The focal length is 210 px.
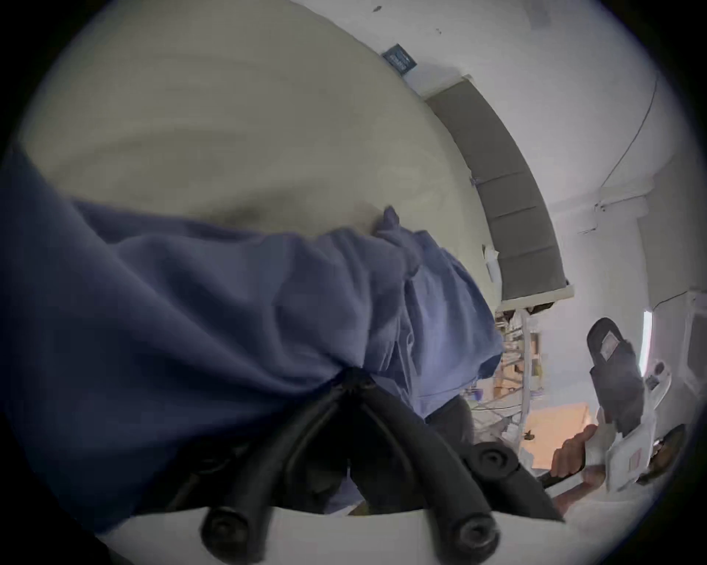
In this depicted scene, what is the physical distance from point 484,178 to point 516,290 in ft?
1.540

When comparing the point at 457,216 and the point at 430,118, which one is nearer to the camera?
the point at 457,216

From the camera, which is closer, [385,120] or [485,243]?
[385,120]

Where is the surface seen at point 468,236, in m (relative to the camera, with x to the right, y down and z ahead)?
(0.277, -0.113, 0.450)

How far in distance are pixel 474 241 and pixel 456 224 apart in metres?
0.166

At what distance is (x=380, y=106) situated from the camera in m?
0.253

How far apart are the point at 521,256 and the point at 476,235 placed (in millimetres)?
295

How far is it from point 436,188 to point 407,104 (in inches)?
12.36

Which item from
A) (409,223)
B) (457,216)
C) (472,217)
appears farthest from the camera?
(472,217)

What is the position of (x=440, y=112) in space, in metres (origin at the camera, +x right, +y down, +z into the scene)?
(0.438, -0.867, 0.760)

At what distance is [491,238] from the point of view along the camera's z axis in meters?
0.692

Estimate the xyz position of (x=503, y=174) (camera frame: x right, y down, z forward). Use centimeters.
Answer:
(60.9, -44.3, 63.2)

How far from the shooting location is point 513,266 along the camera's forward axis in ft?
2.120

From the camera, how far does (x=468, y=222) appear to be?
1.596 ft

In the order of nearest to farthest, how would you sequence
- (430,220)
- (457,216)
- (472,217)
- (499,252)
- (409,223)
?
1. (409,223)
2. (430,220)
3. (457,216)
4. (472,217)
5. (499,252)

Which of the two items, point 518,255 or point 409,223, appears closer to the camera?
point 409,223

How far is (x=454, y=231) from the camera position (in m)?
0.362

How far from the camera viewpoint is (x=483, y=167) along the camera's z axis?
67.7 cm

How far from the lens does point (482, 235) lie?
61.9cm

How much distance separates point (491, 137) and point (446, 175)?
562 mm

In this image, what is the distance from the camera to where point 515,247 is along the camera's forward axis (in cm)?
63.7

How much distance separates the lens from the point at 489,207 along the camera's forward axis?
685 mm

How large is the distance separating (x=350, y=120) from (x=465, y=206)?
46.6 centimetres
